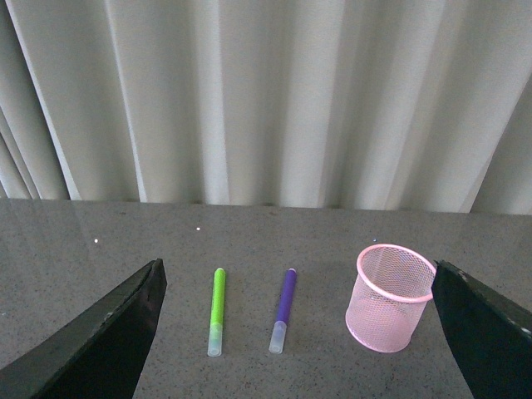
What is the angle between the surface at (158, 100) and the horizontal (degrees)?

86°.

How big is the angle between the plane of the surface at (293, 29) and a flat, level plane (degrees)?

83°.

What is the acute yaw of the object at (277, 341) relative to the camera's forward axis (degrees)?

10°.

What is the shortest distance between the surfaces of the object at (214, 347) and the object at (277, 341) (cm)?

5.6 centimetres.

